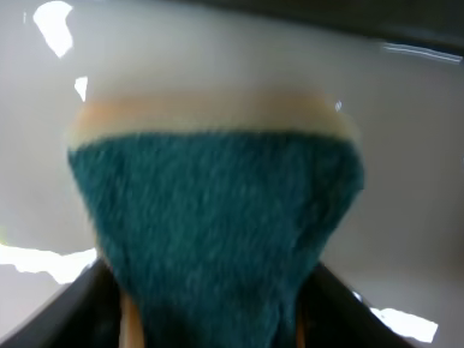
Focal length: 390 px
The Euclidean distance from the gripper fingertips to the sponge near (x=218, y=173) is 3 cm.
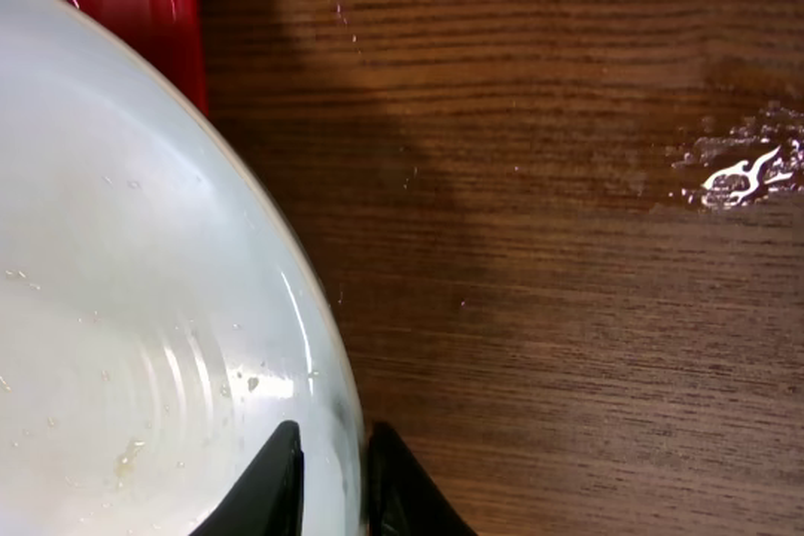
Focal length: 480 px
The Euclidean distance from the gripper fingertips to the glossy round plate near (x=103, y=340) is 6 cm.
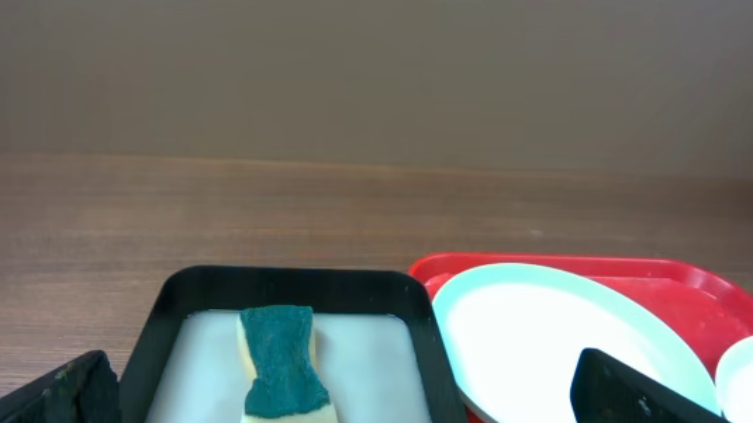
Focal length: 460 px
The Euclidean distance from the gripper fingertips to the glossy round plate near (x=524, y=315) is 32 cm.
